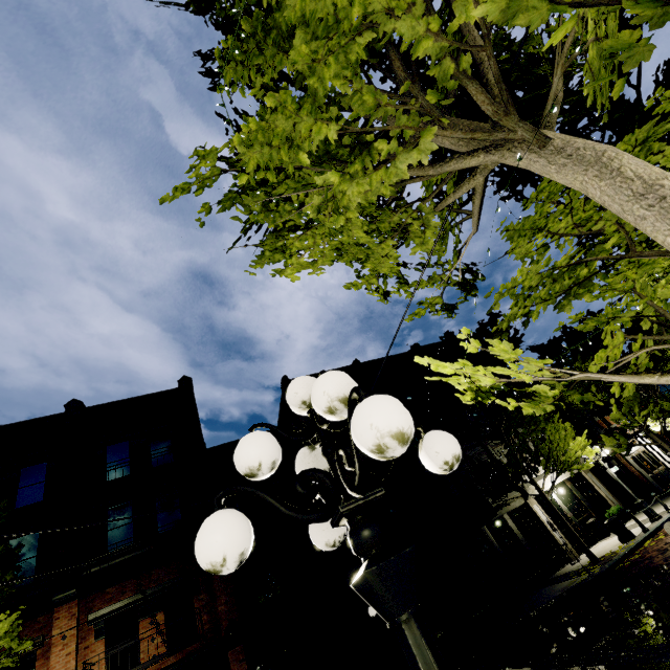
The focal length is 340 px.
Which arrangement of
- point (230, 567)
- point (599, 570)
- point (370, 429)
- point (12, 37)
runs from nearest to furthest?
point (370, 429) < point (230, 567) < point (599, 570) < point (12, 37)

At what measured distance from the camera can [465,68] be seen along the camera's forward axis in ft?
7.21

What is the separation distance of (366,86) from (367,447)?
247 cm

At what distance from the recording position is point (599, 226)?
2668mm

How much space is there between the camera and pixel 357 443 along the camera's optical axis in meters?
1.29

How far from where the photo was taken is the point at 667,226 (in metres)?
1.72

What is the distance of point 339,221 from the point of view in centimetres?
272

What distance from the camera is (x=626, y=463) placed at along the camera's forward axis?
21609mm

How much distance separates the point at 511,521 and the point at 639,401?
9.91m

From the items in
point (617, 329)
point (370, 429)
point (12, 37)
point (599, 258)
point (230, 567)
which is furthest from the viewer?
point (12, 37)

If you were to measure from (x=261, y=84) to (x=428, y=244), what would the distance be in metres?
2.34

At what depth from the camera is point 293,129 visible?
2609 mm

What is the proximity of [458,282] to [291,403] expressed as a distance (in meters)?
3.62

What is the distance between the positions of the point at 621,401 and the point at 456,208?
21.4m

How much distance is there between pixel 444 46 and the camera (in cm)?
219

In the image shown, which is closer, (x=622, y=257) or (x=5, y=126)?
(x=622, y=257)

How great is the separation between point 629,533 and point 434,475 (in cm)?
807

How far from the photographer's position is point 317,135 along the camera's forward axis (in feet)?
8.44

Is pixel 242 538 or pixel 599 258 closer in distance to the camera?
pixel 242 538

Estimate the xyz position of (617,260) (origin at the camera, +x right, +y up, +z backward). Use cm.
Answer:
(200, 53, -238)

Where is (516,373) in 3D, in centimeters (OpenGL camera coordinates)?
(148, -31, -273)

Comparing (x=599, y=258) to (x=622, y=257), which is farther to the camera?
(x=599, y=258)

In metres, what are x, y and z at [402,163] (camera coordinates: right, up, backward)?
(0.50, 1.26, -2.47)
